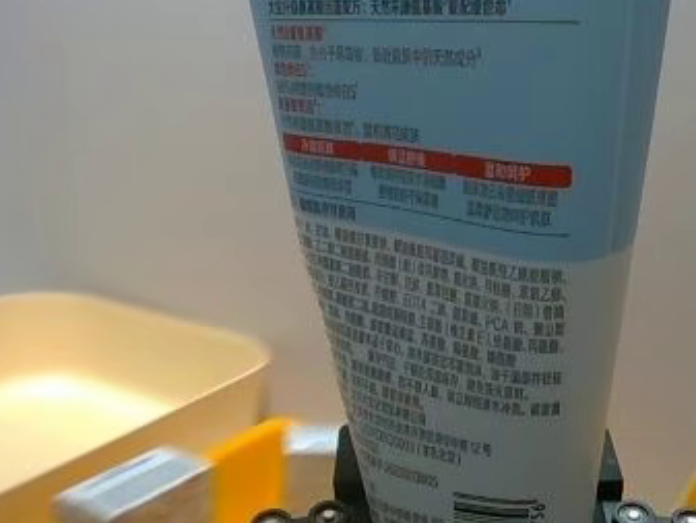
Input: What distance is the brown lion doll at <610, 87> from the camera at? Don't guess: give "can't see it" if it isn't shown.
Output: can't see it
